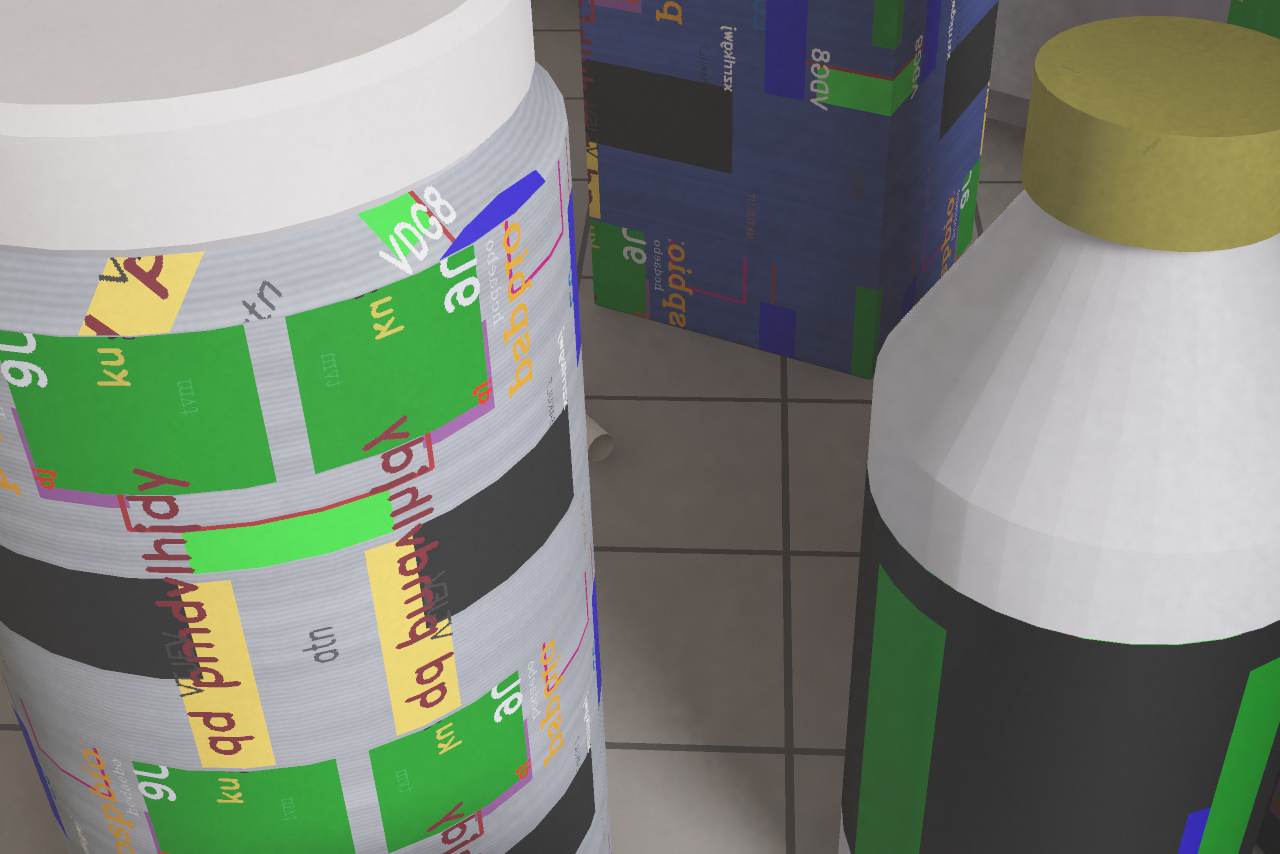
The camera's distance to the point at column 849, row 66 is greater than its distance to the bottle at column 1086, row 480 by 0.146 meters.
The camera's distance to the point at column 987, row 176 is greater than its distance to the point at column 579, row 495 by 0.239 meters.
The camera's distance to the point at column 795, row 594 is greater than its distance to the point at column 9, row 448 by 0.150 meters.
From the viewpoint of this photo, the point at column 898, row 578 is 0.195 meters away.
